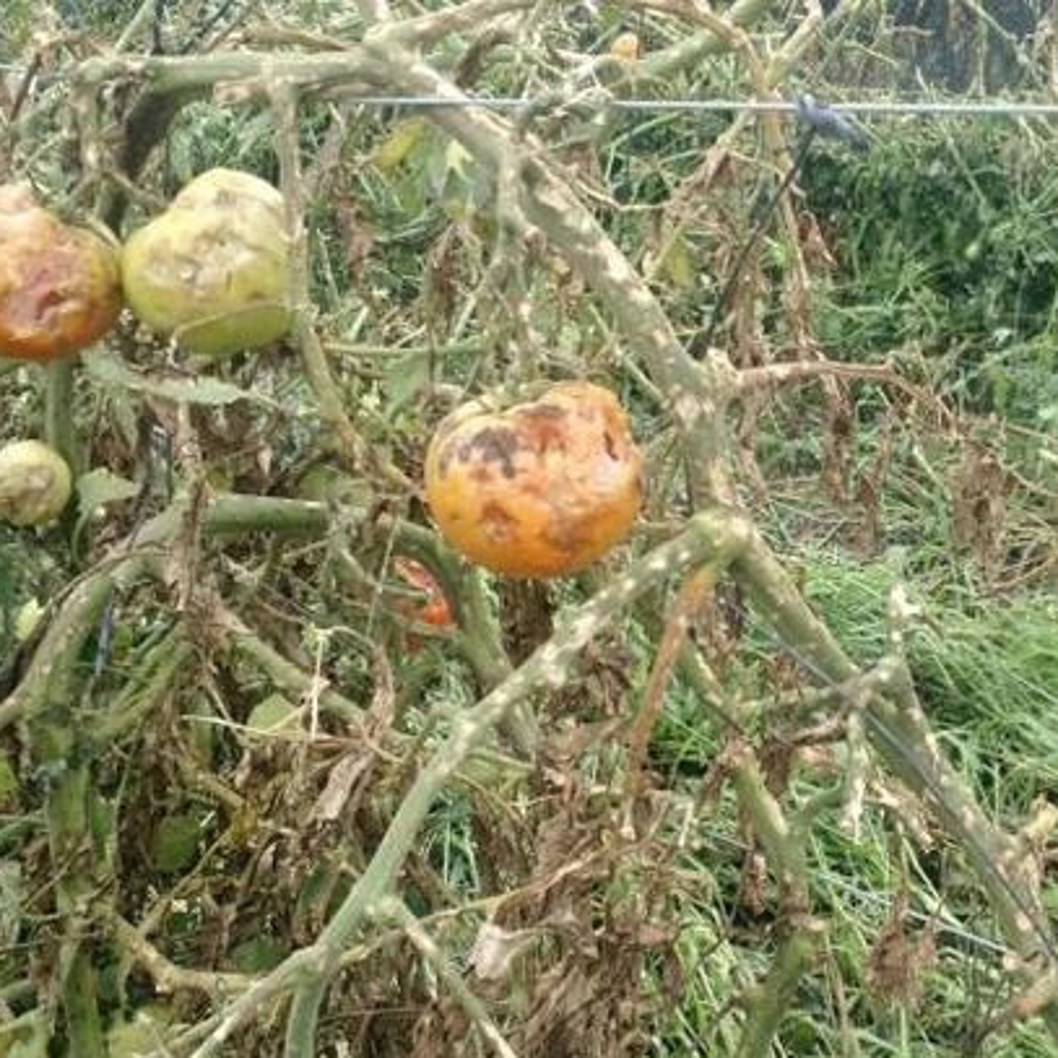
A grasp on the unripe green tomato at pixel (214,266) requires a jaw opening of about 2.3 in.
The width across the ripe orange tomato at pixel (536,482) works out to 2.8 in.
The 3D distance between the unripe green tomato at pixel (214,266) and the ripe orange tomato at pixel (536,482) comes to 6.0 in.
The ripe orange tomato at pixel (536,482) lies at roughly 38.8 in from the camera.
